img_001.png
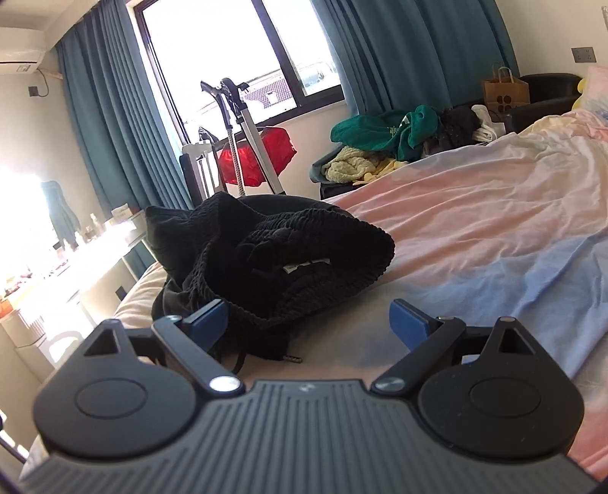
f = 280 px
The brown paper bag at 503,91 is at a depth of 4 ft.
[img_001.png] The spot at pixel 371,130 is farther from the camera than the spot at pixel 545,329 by 4 ft.
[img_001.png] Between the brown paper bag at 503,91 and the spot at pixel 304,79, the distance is 4 ft.
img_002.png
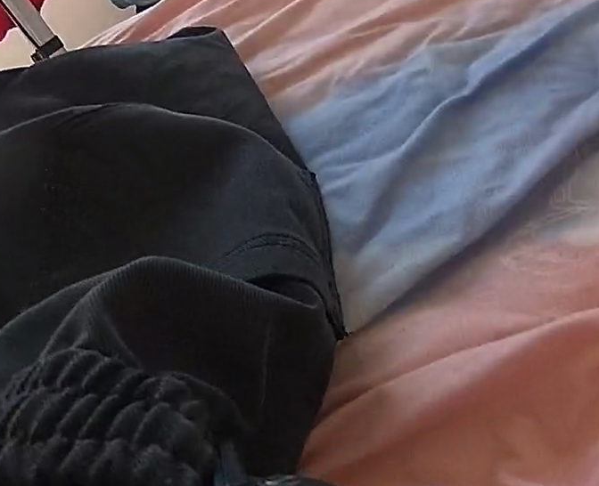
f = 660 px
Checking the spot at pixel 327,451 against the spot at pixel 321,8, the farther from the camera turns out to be the spot at pixel 321,8.
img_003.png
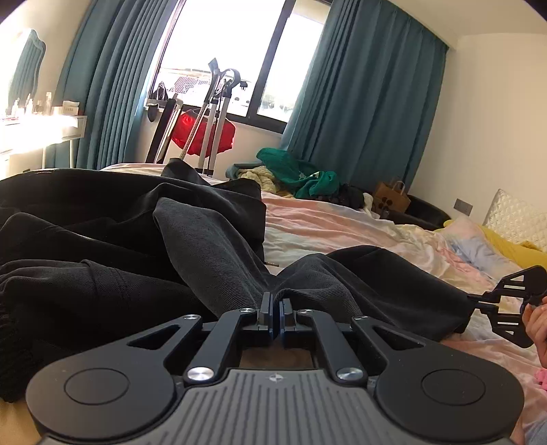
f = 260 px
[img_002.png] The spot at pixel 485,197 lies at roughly 1 ft from the camera.
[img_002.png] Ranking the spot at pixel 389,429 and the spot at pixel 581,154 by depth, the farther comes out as the spot at pixel 581,154.
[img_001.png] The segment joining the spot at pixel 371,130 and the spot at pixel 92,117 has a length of 6 ft.
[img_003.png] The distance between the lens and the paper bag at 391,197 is 6 ft.
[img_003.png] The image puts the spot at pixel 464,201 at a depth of 5 ft.
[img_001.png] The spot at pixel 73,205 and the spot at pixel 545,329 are 7 ft apart.
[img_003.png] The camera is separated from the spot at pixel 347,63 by 5 ft.
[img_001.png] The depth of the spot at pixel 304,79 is 5 ft.
